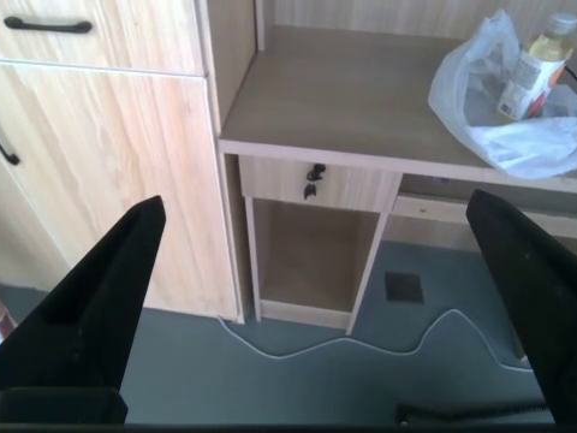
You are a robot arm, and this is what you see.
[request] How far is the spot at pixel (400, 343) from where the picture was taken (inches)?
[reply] Depth: 44.6 inches.
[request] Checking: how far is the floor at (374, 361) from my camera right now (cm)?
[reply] It's about 109.7 centimetres away.
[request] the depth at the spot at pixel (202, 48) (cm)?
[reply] Roughly 56.7 centimetres from the viewpoint.
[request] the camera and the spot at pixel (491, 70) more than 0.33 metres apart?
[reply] Yes
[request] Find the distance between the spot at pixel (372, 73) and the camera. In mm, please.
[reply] Depth: 825 millimetres.
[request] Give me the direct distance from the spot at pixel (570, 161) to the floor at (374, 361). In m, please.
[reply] Somewhere around 0.709 metres.
